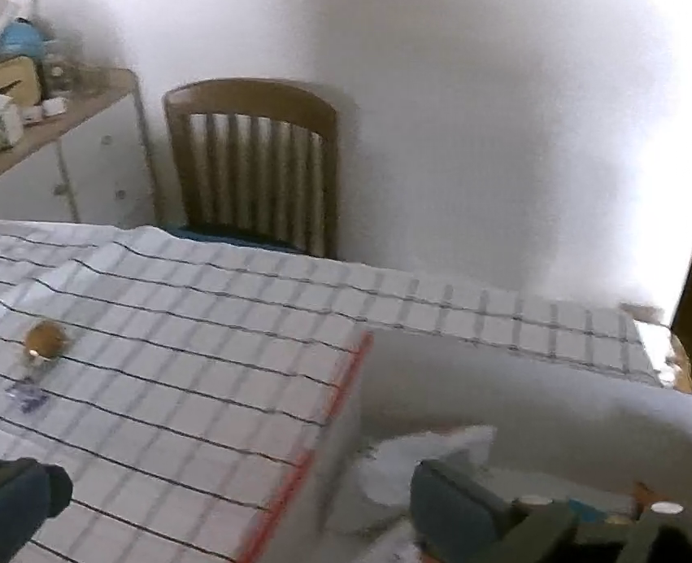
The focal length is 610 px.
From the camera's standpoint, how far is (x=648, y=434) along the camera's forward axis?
0.382m

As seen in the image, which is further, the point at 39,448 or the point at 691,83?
the point at 691,83

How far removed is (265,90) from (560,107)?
1.982 ft

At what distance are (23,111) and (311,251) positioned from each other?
0.703 m

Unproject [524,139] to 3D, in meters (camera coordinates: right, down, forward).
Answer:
(0.373, -0.290, 1.185)

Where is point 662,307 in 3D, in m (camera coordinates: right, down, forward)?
(0.752, 0.047, 1.290)

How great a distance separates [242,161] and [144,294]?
764 mm

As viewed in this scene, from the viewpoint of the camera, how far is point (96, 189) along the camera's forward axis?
1.230 meters

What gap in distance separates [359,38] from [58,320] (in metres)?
0.848

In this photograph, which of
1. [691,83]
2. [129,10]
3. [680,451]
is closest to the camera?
[680,451]

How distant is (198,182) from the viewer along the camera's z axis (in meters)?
1.411

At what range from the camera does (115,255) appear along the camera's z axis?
70.5 centimetres

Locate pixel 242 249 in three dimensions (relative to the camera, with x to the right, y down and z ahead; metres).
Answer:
(-0.122, -0.039, 0.716)

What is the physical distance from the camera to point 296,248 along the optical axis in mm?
1362

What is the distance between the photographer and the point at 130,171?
4.425 ft

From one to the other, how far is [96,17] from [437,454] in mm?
1300

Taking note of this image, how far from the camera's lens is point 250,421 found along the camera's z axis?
49.1 centimetres

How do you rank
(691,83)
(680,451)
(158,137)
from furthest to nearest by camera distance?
(158,137), (691,83), (680,451)

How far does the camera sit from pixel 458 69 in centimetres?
114.6

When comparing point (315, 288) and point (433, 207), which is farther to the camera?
point (433, 207)

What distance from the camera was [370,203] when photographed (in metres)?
1.365

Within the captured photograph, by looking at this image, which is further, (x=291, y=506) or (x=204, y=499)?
(x=204, y=499)

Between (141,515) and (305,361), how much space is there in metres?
0.210
